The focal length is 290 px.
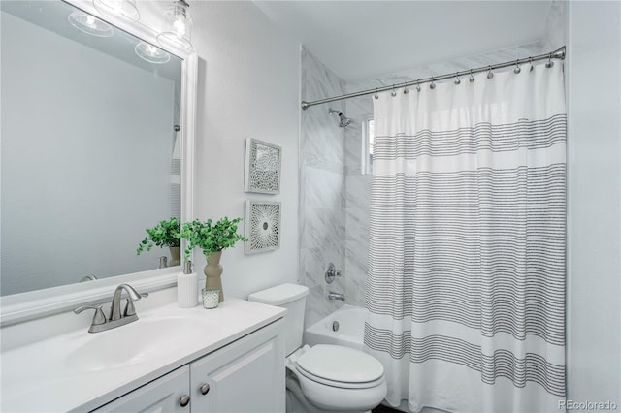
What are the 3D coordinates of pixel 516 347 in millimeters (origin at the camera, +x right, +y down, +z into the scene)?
(1102, 754, 1547)

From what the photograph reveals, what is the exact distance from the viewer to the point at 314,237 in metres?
2.37

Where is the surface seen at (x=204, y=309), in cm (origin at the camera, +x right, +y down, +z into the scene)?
(-45, 44, 123)

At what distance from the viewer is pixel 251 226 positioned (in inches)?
67.6

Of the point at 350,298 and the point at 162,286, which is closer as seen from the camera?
the point at 162,286

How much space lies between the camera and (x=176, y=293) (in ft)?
4.30

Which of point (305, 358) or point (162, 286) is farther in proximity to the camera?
point (305, 358)

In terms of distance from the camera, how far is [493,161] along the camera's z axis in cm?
166

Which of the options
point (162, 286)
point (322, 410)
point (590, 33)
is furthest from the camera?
point (322, 410)

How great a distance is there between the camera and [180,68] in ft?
4.45

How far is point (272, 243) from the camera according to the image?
1875 mm

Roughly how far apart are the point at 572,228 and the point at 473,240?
482 millimetres

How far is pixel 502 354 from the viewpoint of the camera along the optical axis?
162 centimetres

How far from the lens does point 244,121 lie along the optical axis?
66.7 inches

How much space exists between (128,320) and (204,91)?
3.55ft

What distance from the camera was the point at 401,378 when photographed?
1846 millimetres

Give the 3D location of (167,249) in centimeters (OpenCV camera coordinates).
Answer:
(-64, 19, 130)

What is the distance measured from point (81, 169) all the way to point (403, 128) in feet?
5.67

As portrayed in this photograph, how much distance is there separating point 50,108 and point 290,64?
4.98 feet

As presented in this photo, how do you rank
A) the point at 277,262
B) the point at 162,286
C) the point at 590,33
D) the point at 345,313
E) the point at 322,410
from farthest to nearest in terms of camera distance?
the point at 345,313 > the point at 277,262 > the point at 322,410 > the point at 162,286 > the point at 590,33

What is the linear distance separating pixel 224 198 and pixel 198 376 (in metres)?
0.89

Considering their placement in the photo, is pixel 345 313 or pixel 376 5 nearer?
pixel 376 5

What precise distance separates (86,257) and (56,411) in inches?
23.3
